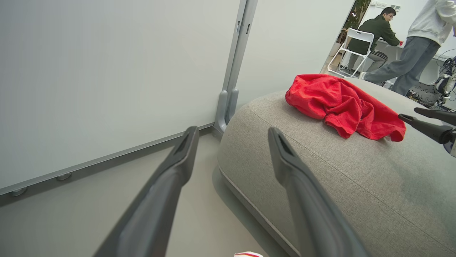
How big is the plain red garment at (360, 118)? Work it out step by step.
Physical span ≈ 25.5 cm
Edges: (295, 79), (398, 141)
Span in the image = √((398 − 295)² + (141 − 79)²) = 120 px
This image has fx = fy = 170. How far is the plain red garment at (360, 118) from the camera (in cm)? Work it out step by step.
Depth = focal length × physical span / span in the image = 170 × 25.5 / 120 = 36.1 cm
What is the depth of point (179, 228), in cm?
47.6
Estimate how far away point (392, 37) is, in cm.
262.5
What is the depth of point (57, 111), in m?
0.384
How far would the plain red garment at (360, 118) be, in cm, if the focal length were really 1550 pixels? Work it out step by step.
Depth = focal length × physical span / span in the image = 1550 × 25.5 / 120 = 329.4 cm
